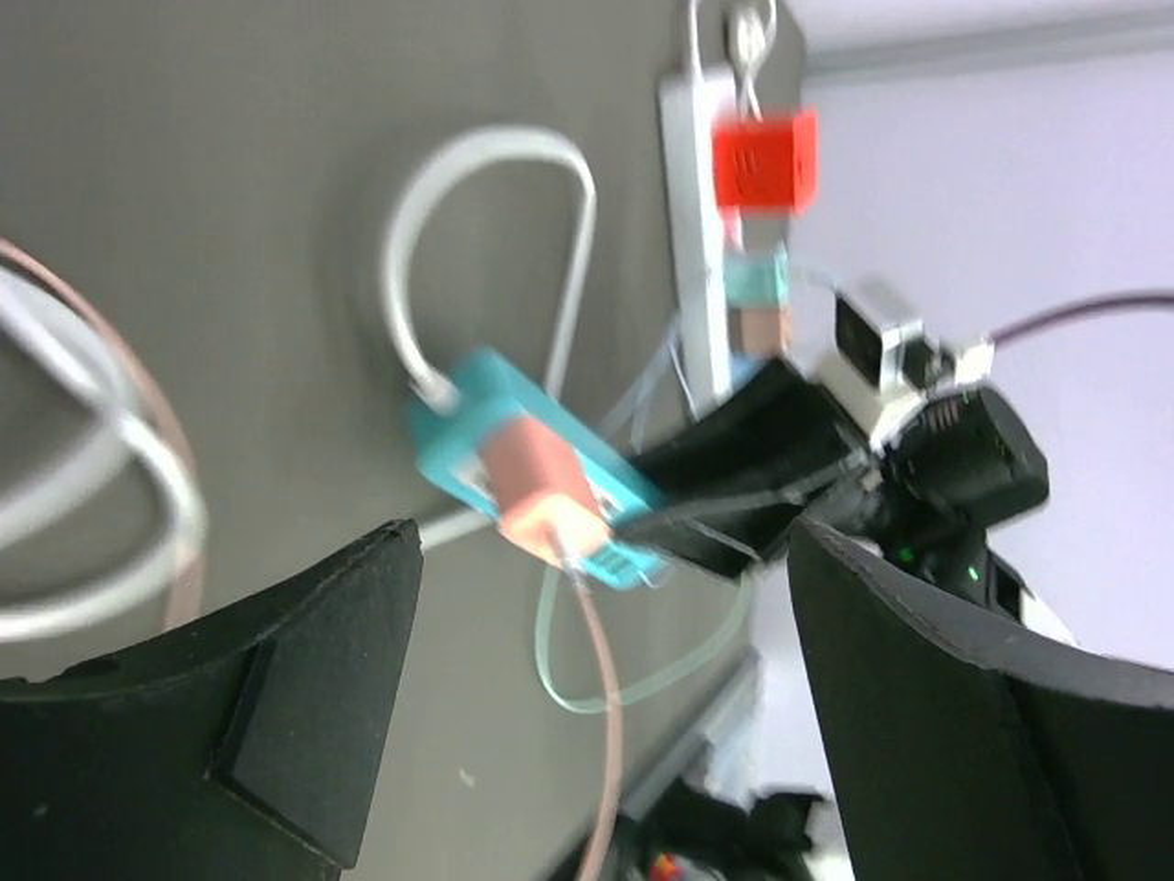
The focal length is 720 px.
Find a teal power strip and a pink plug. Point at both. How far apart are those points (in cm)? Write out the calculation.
Teal power strip: pixel (499, 393), depth ≈ 27.1 cm
Pink plug: pixel (540, 487), depth ≈ 24.5 cm
Gap in the image plane ≈ 3.8 cm
Depth gap = 27.1 - 24.5 = 2.6 cm
Total distance = √(gap in the image plane² + depth gap²) = √(3.8² + 2.6²) = 4.6 cm
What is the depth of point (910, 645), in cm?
8.8
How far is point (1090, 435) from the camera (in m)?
0.75
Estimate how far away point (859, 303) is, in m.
0.34
